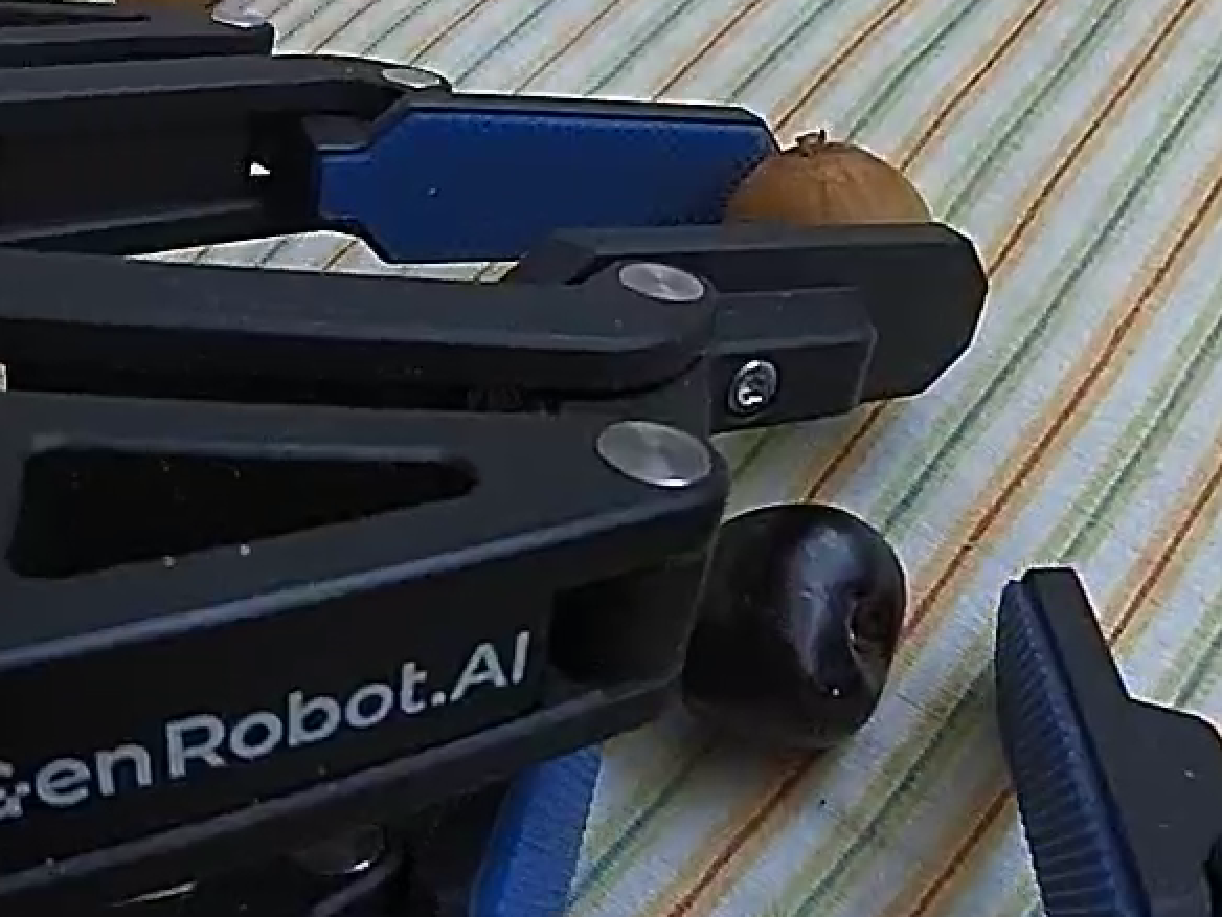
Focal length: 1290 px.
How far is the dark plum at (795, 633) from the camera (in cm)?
12.2
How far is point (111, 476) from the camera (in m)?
0.06
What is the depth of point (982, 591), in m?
0.13
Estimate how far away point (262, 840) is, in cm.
5.6
